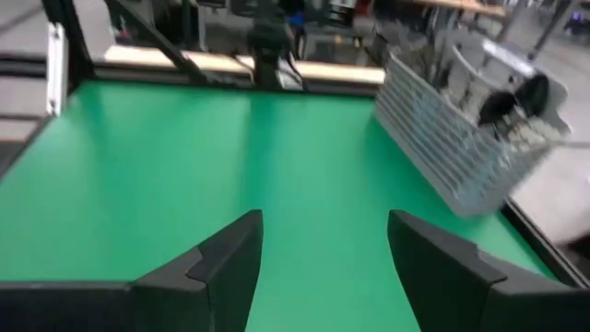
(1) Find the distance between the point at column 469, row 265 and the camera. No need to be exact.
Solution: ~7 cm
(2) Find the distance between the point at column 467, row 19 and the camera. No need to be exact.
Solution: ~333 cm
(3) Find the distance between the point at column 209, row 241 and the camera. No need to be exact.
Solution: ~8 cm
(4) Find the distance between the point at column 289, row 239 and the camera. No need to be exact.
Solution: ~38 cm
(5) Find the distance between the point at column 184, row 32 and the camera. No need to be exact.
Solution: ~241 cm
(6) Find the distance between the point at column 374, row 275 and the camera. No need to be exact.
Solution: ~36 cm
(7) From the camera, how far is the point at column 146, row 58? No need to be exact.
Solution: ~65 cm
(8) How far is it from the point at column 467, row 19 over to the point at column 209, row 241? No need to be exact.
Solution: ~415 cm
